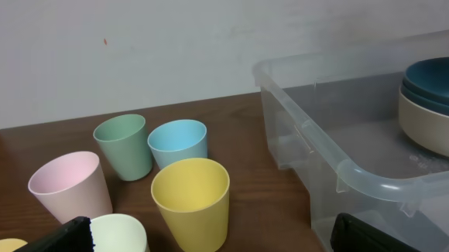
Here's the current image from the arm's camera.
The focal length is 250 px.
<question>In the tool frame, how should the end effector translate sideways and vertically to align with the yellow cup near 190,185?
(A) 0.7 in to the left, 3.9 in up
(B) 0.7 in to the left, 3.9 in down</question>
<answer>B</answer>
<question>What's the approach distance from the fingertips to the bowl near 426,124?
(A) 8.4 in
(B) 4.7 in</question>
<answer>A</answer>
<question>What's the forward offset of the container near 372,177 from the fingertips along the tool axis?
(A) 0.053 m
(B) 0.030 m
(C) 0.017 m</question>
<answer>A</answer>
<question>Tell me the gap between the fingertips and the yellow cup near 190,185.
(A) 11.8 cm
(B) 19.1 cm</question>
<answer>B</answer>
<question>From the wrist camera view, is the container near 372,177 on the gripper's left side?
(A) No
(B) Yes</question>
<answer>A</answer>
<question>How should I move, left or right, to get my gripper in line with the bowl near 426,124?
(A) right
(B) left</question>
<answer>A</answer>
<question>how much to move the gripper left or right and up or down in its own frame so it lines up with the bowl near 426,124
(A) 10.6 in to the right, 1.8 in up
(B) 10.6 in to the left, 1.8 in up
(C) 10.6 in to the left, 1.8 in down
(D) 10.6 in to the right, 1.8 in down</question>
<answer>D</answer>
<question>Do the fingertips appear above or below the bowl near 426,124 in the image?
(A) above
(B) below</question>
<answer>B</answer>
